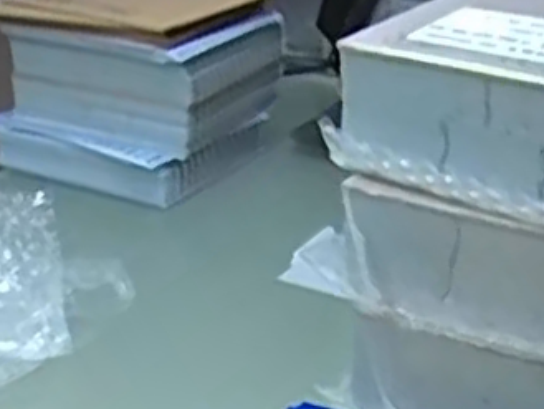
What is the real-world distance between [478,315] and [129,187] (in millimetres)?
326

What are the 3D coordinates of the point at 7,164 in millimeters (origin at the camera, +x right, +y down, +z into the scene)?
(-185, -28, 757)

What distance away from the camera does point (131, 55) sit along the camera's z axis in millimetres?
677

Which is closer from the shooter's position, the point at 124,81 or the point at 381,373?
the point at 381,373

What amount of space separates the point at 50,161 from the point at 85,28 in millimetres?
101

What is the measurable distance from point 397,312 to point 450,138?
79 mm

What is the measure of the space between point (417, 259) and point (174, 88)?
0.28 metres

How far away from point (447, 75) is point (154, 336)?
0.39m

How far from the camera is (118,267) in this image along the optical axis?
2.393 ft

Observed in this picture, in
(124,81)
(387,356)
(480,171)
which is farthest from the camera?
(124,81)

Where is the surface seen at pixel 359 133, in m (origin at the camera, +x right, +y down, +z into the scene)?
(0.036, -0.029, 0.434)

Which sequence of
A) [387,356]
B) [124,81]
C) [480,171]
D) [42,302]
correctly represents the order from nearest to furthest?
[480,171], [387,356], [42,302], [124,81]

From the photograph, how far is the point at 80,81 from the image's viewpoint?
2.329 ft

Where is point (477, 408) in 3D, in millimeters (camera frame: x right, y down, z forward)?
(86, 85, 445)

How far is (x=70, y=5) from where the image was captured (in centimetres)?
69.8

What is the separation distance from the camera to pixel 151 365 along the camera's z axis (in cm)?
73.4

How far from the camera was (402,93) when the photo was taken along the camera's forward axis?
0.42 metres

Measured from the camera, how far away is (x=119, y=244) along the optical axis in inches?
28.68

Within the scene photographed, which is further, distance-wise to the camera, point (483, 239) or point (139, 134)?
point (139, 134)

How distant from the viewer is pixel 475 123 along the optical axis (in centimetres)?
40.4

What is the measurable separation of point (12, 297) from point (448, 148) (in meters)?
0.26

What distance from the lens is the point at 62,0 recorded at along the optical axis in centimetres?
71.1
